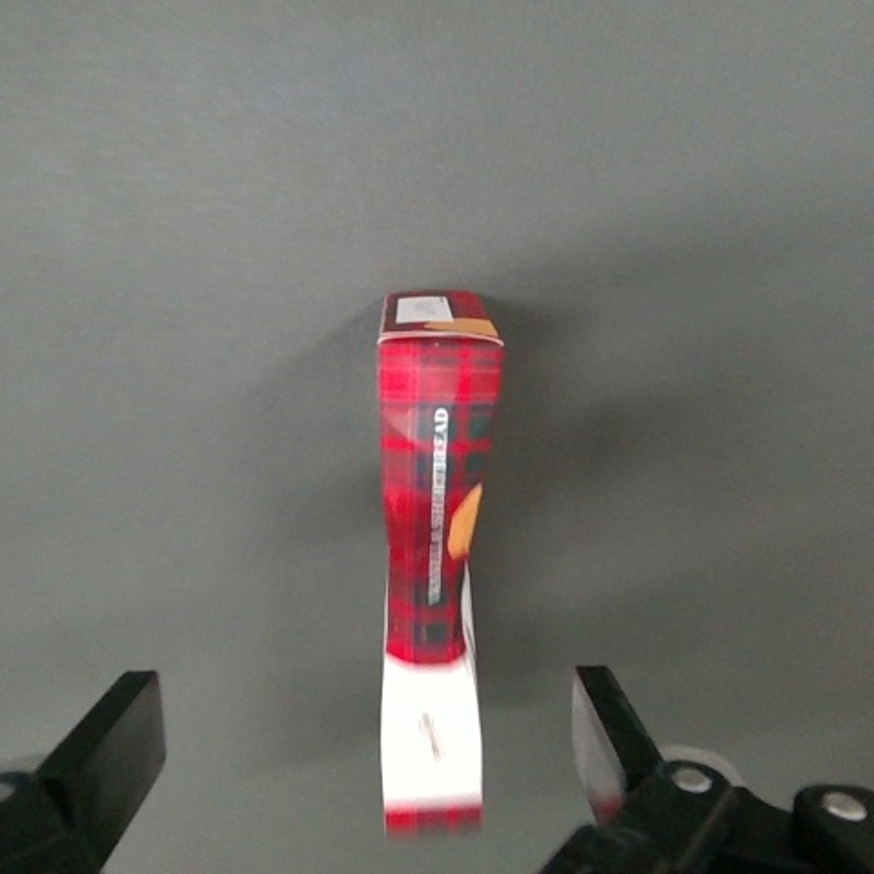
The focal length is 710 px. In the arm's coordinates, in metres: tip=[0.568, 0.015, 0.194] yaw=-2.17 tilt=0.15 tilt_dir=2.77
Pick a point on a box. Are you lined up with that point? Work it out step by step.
Box: pixel (437, 528)
Where the gripper would land: (372, 438)
Error right in the picture ≈ 0.023 m
Error up in the picture ≈ 0.000 m
Picture right, in the arm's axes = (cos(yaw), sin(yaw)) = (cos(-2.17), sin(-2.17)) = (-0.564, -0.826)
Picture up, in the arm's axes = (-sin(yaw), cos(yaw)) = (0.826, -0.564)
Move = error right · picture right + error up · picture up = 0.023 · (-0.564, -0.826) + 0.000 · (0.826, -0.564) = (-0.013, -0.019) m
Target = tip + move = (0.568, 0.015) + (-0.013, -0.019) = (0.555, -0.004) m
Distance to move = √((-0.013)² + (-0.019)²) = 0.023 m
Lined up (within 0.02 m)? 0.023 ≥ 0.02, so no
